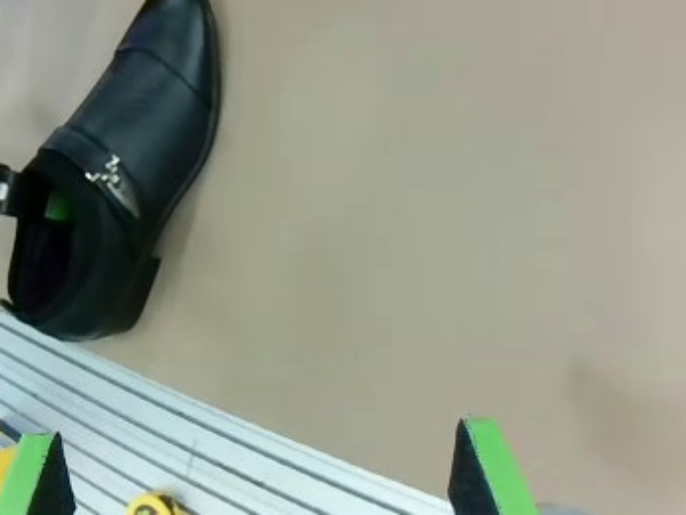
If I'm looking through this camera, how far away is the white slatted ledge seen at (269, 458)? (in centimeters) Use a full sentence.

The white slatted ledge seen at (269, 458) lies at roughly 63.5 cm from the camera.

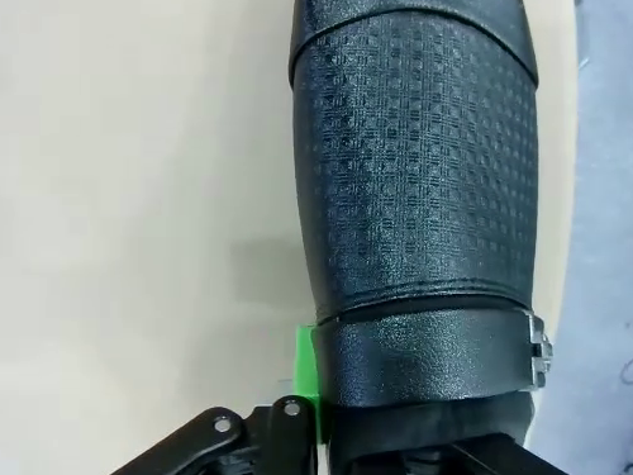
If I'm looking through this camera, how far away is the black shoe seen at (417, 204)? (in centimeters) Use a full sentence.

The black shoe seen at (417, 204) lies at roughly 10.1 cm from the camera.

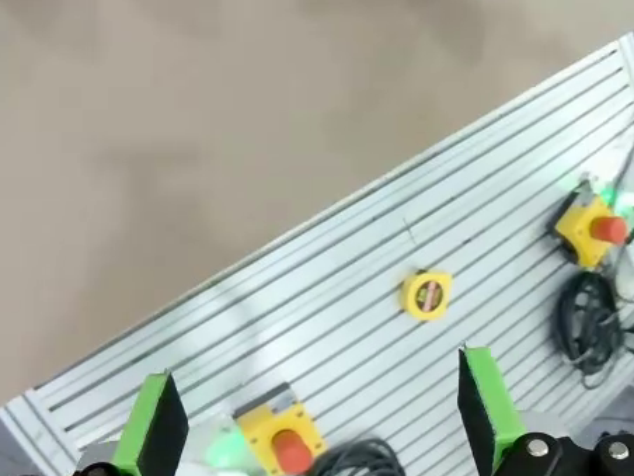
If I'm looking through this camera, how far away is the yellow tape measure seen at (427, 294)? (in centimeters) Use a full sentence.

The yellow tape measure seen at (427, 294) lies at roughly 60.3 cm from the camera.

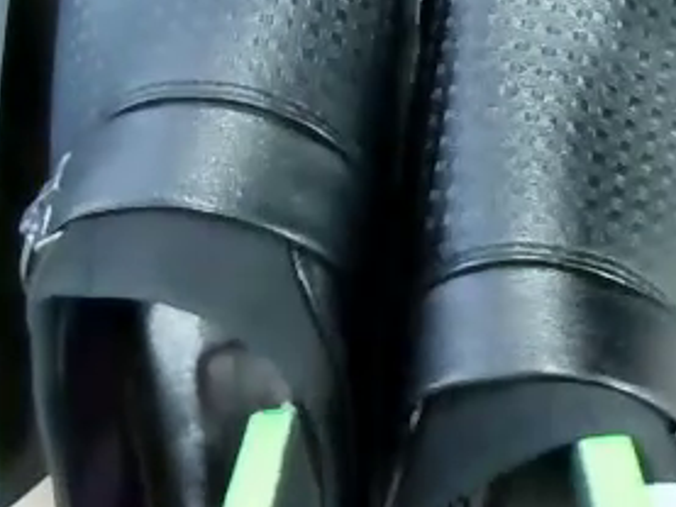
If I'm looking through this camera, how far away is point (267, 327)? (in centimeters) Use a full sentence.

Point (267, 327) lies at roughly 15.0 cm from the camera.

